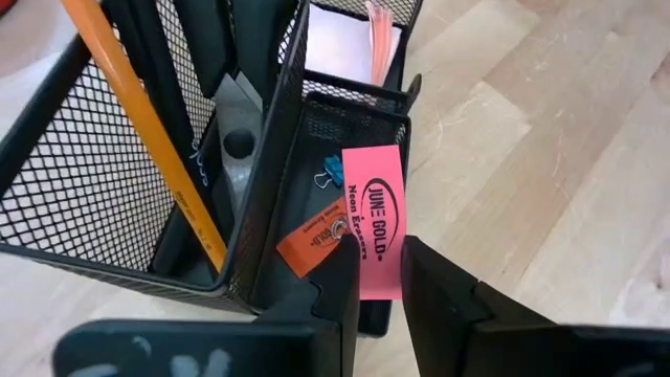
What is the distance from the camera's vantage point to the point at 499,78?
24.8 cm

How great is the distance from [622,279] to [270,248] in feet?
0.670

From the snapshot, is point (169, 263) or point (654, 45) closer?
point (169, 263)

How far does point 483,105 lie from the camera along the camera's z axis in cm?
23.4

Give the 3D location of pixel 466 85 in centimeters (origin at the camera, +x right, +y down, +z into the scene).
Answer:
(9.1, -7.6, 24.0)

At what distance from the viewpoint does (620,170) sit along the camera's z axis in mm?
230

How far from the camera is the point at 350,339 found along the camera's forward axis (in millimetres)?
70

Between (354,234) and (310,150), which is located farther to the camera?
(310,150)

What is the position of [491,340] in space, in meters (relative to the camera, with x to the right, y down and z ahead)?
(0.022, 0.022, 0.049)

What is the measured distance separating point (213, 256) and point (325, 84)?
0.304ft

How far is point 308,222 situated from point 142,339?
0.137 metres

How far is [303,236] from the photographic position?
170mm

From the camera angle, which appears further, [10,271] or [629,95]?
[629,95]

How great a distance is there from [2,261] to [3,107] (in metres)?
0.088

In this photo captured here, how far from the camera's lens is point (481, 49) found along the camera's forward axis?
0.256 meters

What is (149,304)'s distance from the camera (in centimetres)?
15.6

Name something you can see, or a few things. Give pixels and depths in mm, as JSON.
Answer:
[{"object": "blue clip", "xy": [333, 173], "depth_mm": 190}, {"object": "pink eraser", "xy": [374, 215], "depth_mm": 112}, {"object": "orange pencil", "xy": [147, 126], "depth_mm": 99}, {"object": "orange eraser", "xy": [314, 244], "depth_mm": 169}]

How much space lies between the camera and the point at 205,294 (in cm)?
7.5
